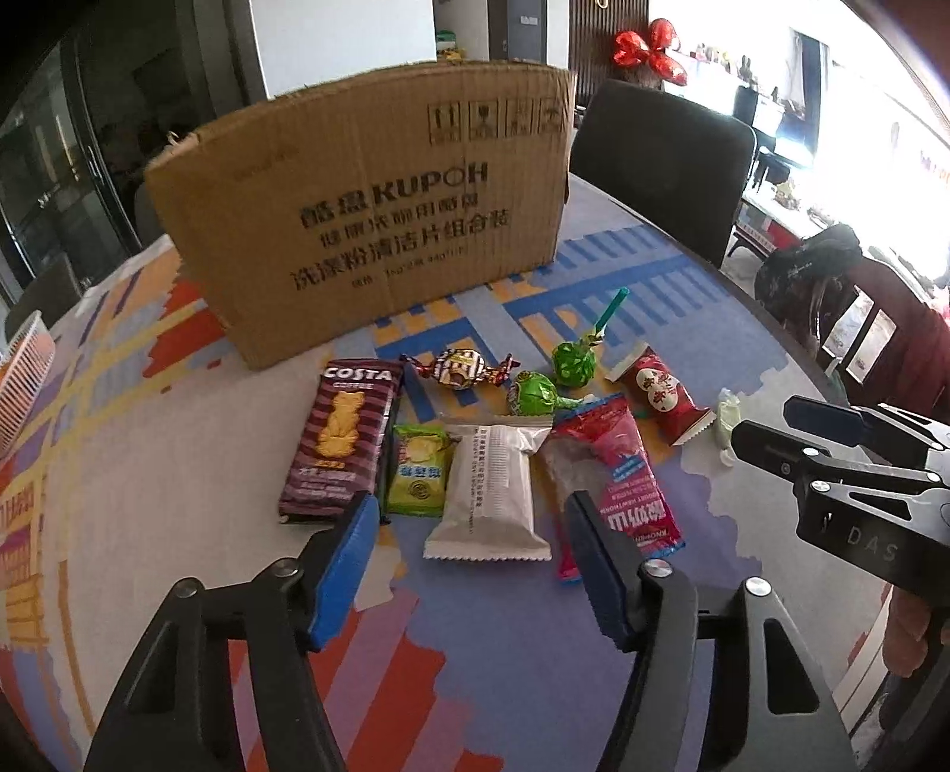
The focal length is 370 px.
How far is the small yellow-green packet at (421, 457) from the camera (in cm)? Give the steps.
Real span: about 4.1 cm
Endpoints: (414, 515), (426, 425)
Span in pixels = sqrt((426 - 414)^2 + (515 - 425)^2) = 91 px
Depth = focal length * real span / span in pixels = 370 * 4.1 / 91 = 16.7 cm
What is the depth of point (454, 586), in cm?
14.0
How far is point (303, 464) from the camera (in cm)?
15.1
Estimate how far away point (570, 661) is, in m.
0.118
